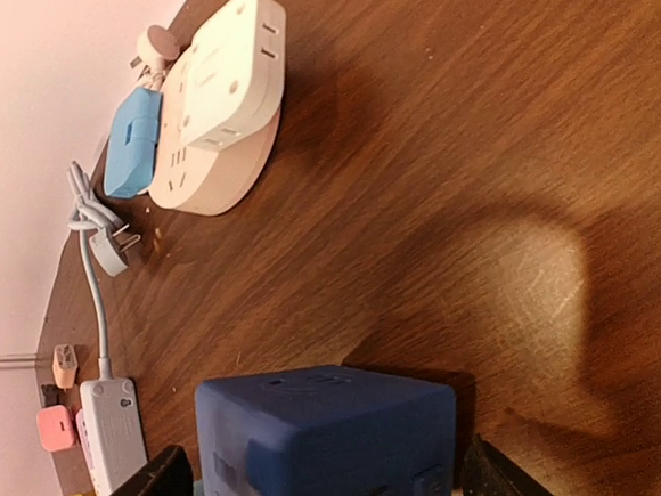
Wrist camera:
range to the white plug at pixel [236, 63] from gripper tips (centimeters) ... 13.9
